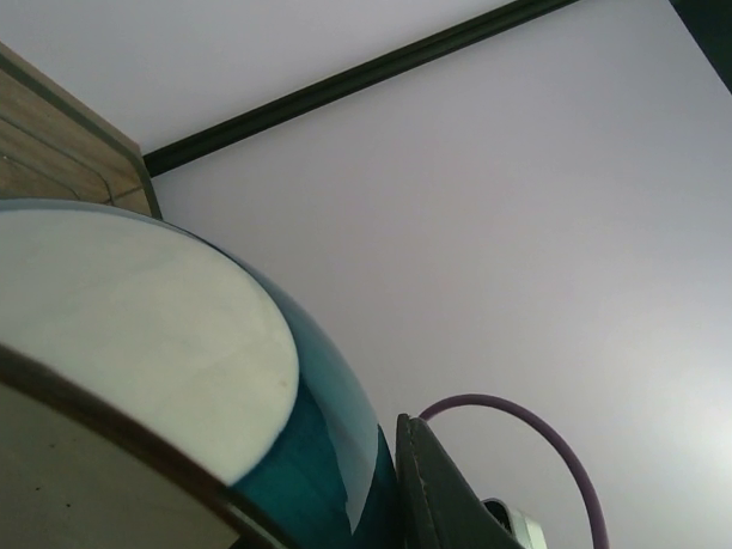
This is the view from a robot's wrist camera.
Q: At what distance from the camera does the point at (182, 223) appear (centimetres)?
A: 80.3 centimetres
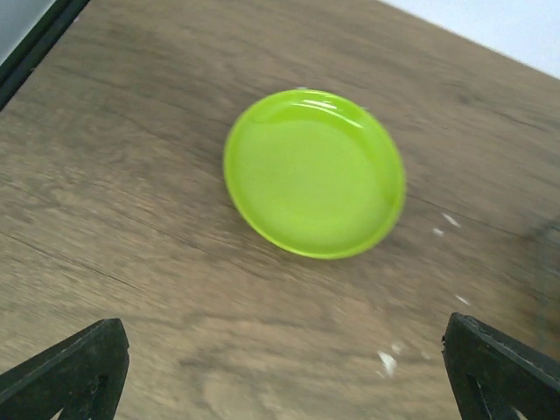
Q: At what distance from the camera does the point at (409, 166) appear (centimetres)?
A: 32.1 centimetres
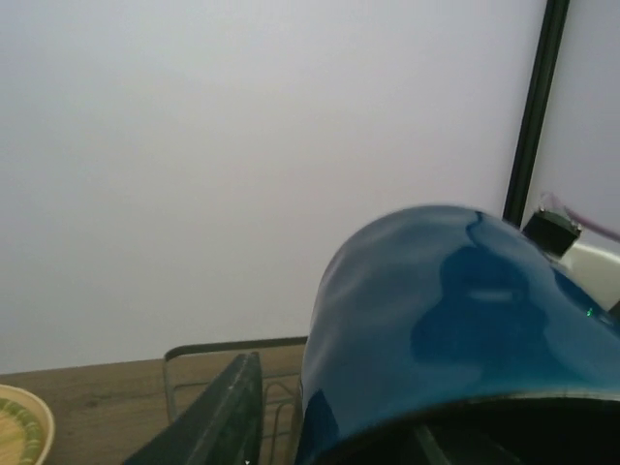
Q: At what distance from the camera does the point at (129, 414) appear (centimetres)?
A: 43.0 centimetres
